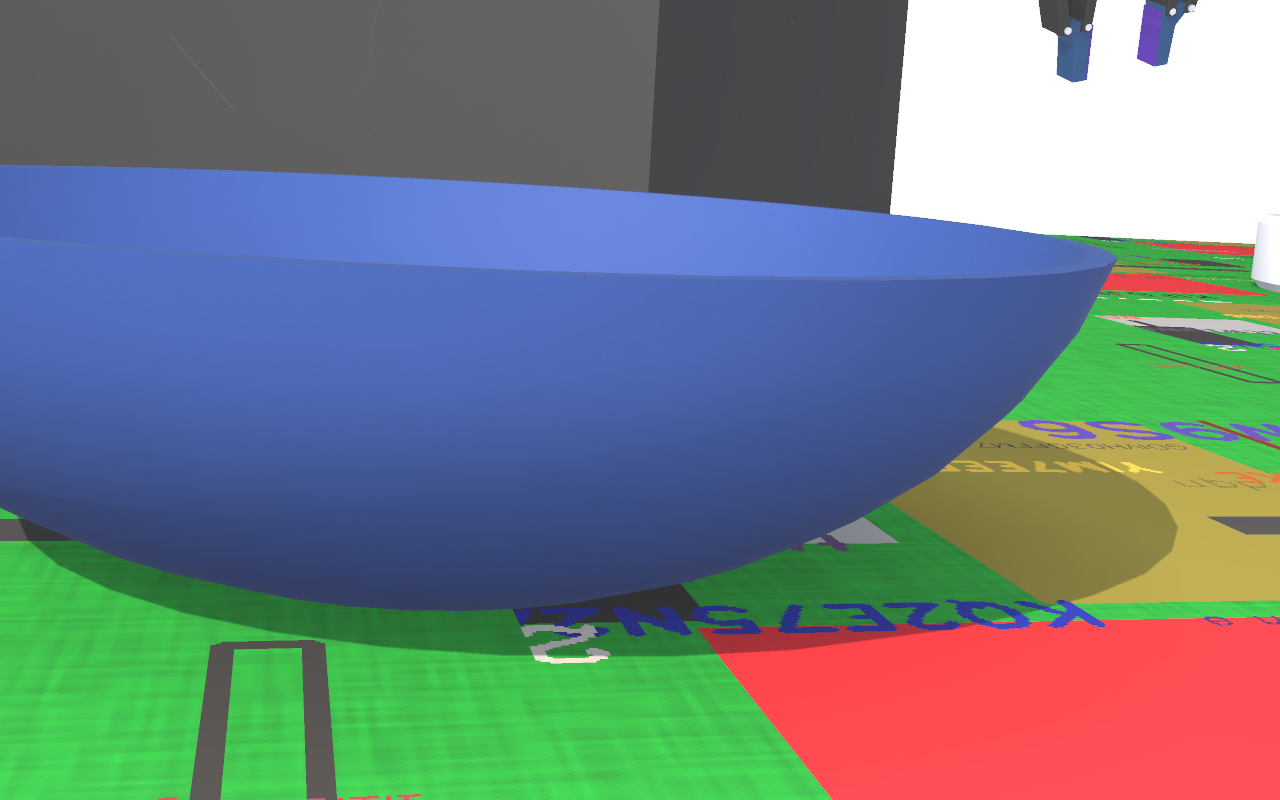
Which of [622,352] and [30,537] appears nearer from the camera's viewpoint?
[622,352]

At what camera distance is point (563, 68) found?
385 mm

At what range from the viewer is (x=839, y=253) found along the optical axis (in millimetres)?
271

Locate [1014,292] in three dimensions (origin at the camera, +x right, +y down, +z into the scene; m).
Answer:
(0.038, -0.011, 0.154)

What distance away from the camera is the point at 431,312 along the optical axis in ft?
0.418

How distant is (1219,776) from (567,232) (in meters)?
0.180

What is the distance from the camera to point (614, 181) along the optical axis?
0.384m

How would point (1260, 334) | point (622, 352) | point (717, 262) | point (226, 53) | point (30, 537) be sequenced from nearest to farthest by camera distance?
point (622, 352) → point (30, 537) → point (717, 262) → point (226, 53) → point (1260, 334)

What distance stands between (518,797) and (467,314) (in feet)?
0.141

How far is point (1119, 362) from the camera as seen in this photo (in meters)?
0.438

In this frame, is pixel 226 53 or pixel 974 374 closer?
pixel 974 374

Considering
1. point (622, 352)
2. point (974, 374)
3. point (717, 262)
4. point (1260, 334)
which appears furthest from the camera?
point (1260, 334)

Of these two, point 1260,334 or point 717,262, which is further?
point 1260,334

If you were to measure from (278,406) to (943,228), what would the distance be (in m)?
0.148

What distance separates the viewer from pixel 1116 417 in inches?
13.63

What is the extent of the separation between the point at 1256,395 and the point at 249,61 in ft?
0.930

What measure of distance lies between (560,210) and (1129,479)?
12.0cm

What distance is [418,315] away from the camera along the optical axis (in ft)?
0.418

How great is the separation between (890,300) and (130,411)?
0.230ft

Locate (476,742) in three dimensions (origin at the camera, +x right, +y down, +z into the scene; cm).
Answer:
(-1.6, 3.3, 14.5)

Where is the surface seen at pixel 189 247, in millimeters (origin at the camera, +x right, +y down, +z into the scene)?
(-82, -28, 276)

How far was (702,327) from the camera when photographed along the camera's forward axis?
0.133 m

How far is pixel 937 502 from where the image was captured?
25.4cm
